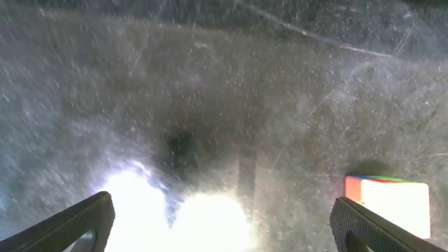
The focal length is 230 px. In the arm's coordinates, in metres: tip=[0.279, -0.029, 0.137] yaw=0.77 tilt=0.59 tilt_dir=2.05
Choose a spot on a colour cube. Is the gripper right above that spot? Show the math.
Colour cube: at (386, 203)
Spot straight below the gripper: (199, 167)
Offset right in the picture: about 0.169 m
Offset up in the picture: about -0.029 m
Picture right, in the arm's axes = (cos(yaw), sin(yaw)) = (cos(0.77), sin(0.77)) = (0.718, 0.696)
Picture up, in the arm's axes = (-sin(yaw), cos(yaw)) = (-0.696, 0.718)
Move = offset right * picture right + offset up * picture up = 0.169 * (0.718, 0.696) + (-0.029) * (-0.696, 0.718) = (0.142, 0.097) m
Target = tip + move = (0.279, -0.029) + (0.142, 0.097) = (0.421, 0.068) m
Length of the move = sqrt(0.142^2 + 0.097^2) = 0.172 m
Lined up (within 0.02 m)? 0.172 >= 0.02, so no
